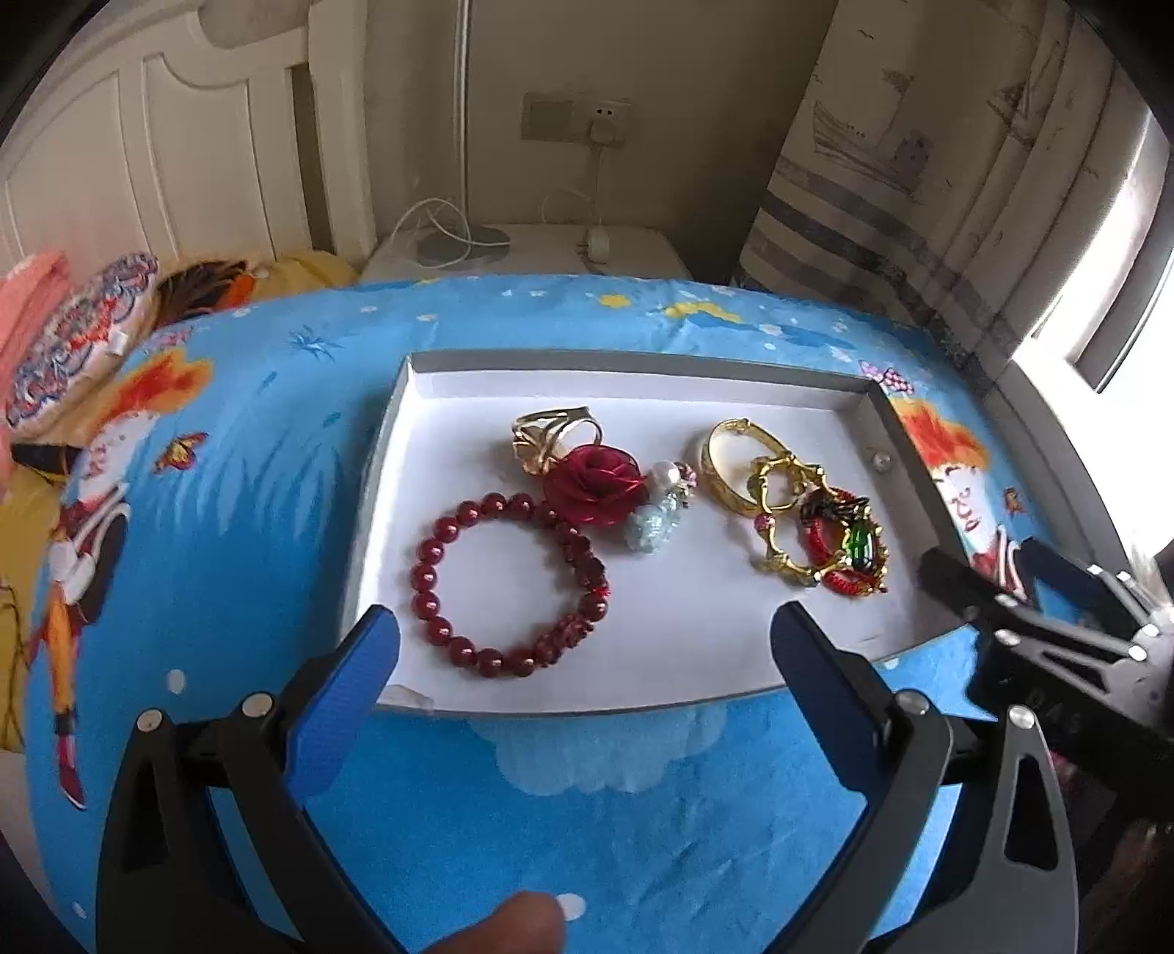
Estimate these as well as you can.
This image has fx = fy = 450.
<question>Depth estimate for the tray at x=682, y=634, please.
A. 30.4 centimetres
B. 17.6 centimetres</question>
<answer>B.</answer>
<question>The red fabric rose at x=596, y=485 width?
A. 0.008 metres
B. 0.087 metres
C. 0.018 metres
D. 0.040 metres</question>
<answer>D.</answer>
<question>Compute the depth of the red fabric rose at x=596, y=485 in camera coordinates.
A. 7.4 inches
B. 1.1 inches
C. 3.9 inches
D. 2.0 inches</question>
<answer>A.</answer>
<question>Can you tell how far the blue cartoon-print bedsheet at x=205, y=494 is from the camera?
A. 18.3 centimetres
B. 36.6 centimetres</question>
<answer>A.</answer>
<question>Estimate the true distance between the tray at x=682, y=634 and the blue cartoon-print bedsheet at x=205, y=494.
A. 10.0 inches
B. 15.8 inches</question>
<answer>A.</answer>
